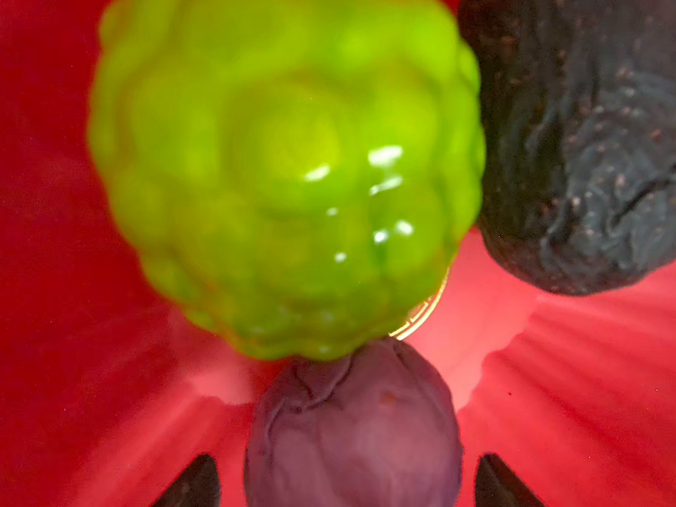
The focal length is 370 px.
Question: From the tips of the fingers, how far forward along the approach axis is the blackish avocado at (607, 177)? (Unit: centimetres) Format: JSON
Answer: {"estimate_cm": 1.5}

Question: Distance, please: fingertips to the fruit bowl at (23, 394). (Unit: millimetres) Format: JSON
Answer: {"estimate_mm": 80}

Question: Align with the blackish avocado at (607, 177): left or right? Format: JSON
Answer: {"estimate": "right"}

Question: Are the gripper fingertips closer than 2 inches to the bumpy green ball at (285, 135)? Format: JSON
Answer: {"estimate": false}

